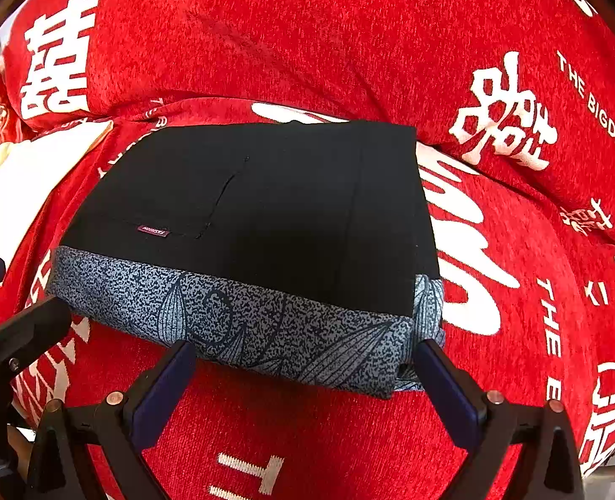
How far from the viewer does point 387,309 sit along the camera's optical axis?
108mm

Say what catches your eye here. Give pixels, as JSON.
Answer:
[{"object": "white cloth", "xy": [20, 191]}, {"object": "black pants", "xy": [268, 208]}]

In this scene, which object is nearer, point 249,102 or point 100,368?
point 100,368

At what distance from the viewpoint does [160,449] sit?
0.364ft

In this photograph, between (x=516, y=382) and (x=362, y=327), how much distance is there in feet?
0.623

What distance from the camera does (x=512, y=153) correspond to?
10.68 inches

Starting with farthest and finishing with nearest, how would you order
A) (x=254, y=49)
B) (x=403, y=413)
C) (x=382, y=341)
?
(x=254, y=49) → (x=403, y=413) → (x=382, y=341)

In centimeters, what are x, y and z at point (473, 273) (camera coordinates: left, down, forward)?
(-16.0, 2.0, 21.4)

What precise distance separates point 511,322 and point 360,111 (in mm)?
290

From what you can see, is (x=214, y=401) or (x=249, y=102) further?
(x=249, y=102)

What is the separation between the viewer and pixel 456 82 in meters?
0.225

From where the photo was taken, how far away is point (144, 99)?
307mm

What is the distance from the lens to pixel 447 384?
7.3 centimetres

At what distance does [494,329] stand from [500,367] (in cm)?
3.6

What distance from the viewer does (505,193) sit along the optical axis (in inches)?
11.98

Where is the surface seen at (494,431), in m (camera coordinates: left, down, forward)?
(-0.053, 0.050, 0.045)

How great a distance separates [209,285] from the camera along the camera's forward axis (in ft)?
0.384

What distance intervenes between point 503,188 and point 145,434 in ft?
1.517
